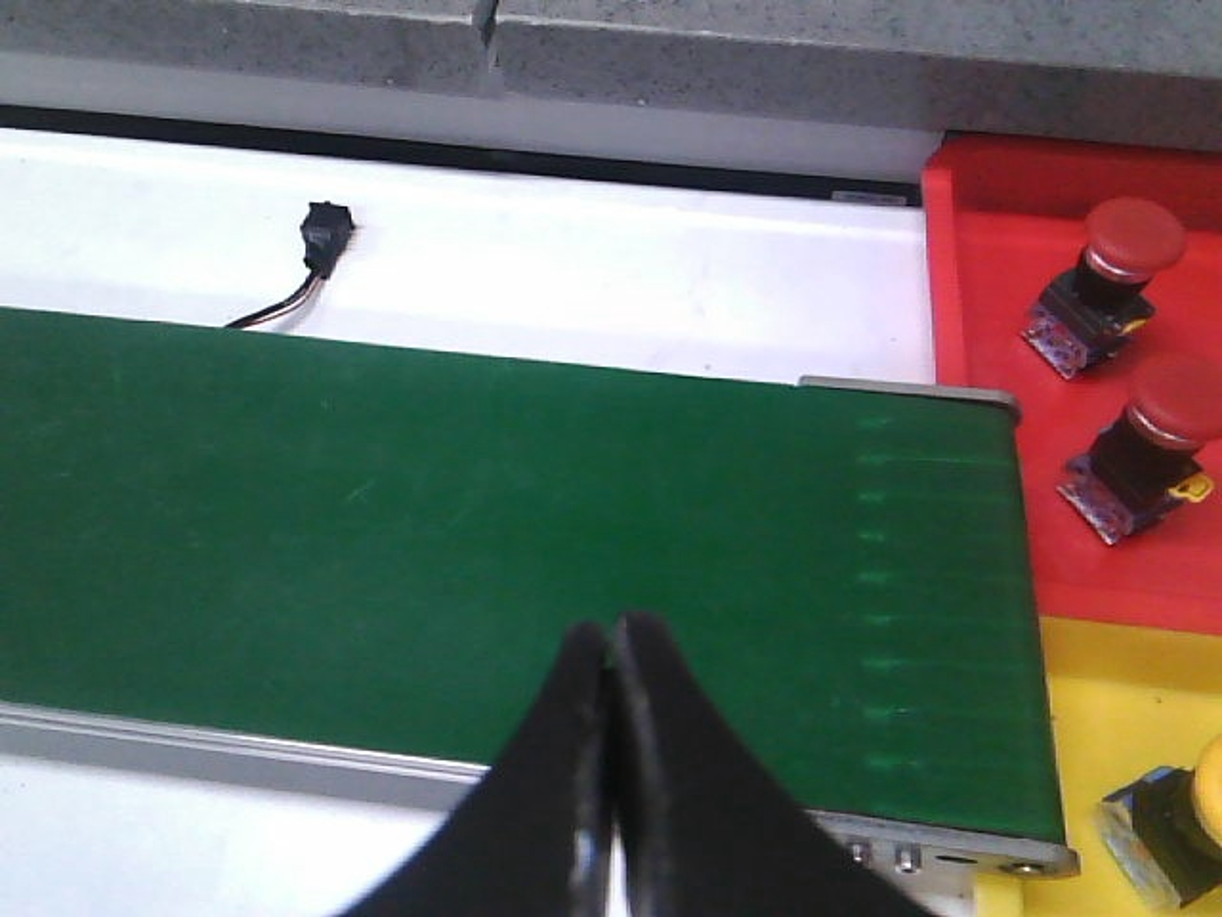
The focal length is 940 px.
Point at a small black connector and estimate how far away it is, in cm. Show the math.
Pixel: (329, 224)
Edge pixels: (308, 265), (338, 204)
Size in the image = sqrt((338 - 308)^2 + (265 - 204)^2) = 68 px
Real size ≈ 3.6 cm
Depth = focal length * real size / size in the image = 940 * 3.6 / 68 = 49.8 cm
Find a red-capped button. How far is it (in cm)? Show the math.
Pixel: (1135, 234)
Edge pixels: (1089, 236), (1184, 236)
Size in the image = 1184 - 1089 = 95 px
Real size ≈ 3.5 cm
Depth = focal length * real size / size in the image = 940 * 3.5 / 95 = 34.6 cm
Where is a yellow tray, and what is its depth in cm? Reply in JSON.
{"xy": [1135, 692], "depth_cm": 34.5}
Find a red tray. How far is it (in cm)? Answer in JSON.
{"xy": [1007, 201], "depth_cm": 46.9}
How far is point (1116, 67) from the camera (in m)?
0.396
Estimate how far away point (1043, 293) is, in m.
0.407
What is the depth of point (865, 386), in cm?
34.1
